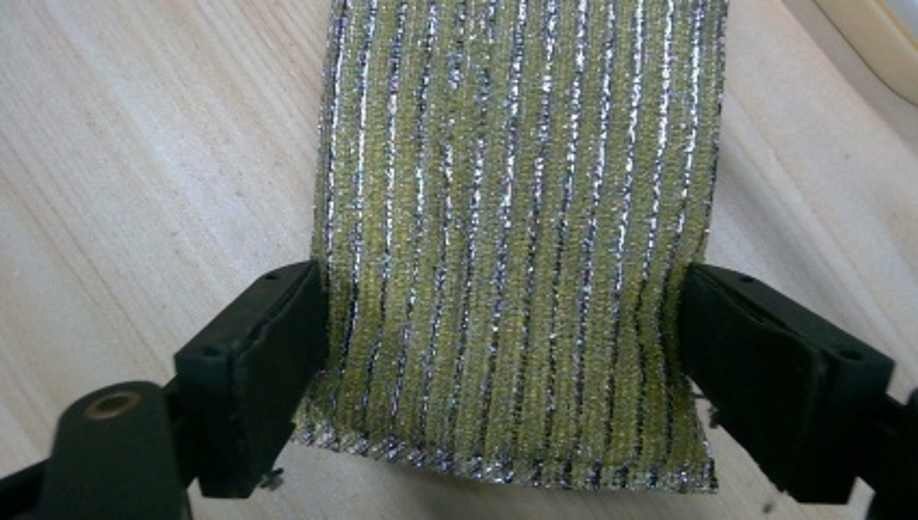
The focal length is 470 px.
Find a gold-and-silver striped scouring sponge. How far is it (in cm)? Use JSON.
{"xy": [520, 124], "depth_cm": 9.1}
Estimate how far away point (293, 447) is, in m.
0.111
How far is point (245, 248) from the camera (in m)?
0.115
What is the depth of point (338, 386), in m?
0.092
